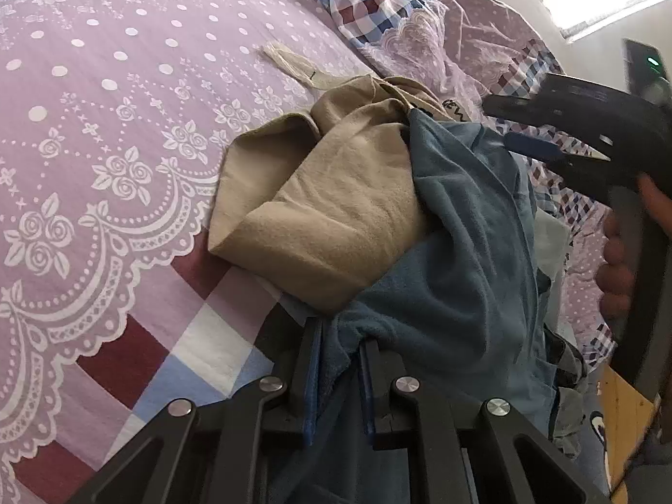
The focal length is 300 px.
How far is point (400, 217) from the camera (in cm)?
14.0
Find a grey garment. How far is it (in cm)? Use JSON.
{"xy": [457, 307], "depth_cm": 12.2}
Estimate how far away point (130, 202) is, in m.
0.089
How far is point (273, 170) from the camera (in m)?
0.148
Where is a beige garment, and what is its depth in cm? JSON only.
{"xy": [315, 209], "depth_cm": 12.8}
